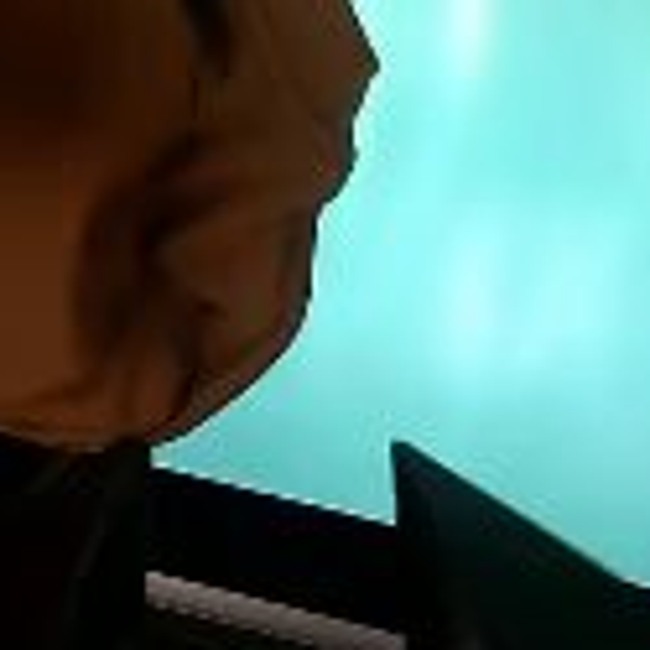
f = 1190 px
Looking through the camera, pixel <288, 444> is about 17 in away.
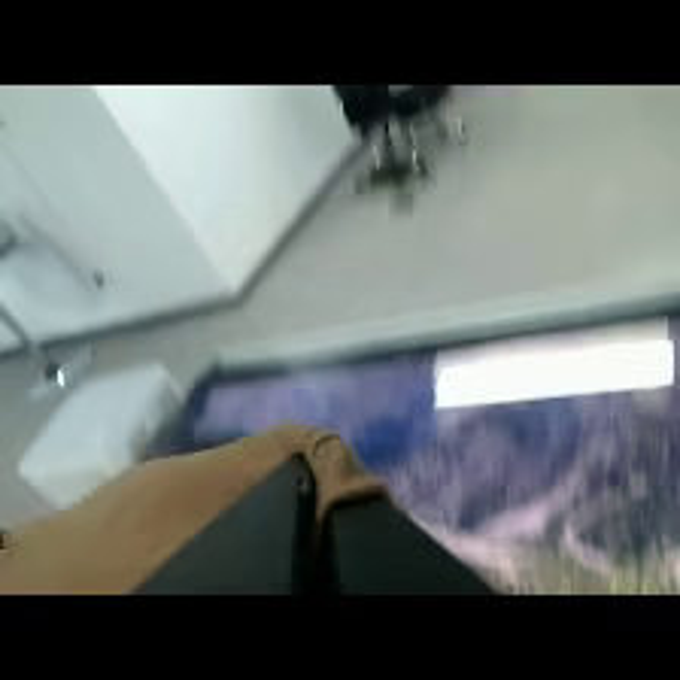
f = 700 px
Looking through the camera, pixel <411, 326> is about 49 in away.
